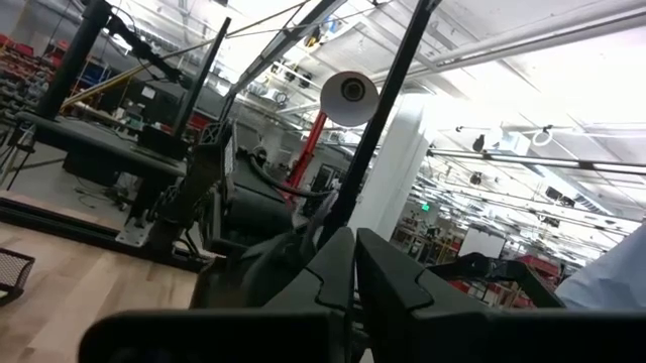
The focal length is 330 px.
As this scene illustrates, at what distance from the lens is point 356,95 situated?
877mm

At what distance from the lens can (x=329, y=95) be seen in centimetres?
88.1

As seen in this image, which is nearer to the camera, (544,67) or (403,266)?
(403,266)

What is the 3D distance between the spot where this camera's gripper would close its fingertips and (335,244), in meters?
0.021

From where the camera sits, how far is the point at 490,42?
3.133 meters

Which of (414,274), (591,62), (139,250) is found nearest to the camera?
(414,274)

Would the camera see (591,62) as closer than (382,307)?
No

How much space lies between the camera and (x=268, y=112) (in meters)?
5.376

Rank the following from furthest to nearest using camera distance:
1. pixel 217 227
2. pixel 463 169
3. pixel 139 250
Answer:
pixel 463 169 → pixel 139 250 → pixel 217 227

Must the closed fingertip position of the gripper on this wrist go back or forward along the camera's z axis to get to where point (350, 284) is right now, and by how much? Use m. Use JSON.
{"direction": "back", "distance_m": 0.040}

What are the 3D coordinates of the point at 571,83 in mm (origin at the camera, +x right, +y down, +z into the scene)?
(2460, -1021, 3236)

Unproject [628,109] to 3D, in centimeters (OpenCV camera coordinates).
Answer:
(296.6, -74.4, 317.6)

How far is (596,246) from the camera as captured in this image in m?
5.088

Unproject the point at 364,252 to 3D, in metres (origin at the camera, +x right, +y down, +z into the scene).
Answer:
(0.010, 0.018, 0.087)

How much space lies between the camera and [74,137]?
4.562 ft

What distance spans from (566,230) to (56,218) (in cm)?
633.9

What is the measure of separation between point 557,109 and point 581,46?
1.108 meters

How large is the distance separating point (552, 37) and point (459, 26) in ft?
3.069

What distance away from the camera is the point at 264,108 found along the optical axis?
5.436 m

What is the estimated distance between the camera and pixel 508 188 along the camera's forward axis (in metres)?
5.431

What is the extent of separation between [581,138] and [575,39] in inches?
74.75

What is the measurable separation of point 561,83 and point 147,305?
13.246 ft

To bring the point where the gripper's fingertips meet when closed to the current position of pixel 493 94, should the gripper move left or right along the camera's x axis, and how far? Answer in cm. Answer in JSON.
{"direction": "right", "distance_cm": 207.8}

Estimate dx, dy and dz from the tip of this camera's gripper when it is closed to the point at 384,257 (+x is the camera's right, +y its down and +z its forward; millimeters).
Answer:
(4, -1, -28)

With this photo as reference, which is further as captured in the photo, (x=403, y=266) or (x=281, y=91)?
(x=281, y=91)

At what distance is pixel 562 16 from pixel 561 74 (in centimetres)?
76.2

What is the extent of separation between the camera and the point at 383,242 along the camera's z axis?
9.2 centimetres
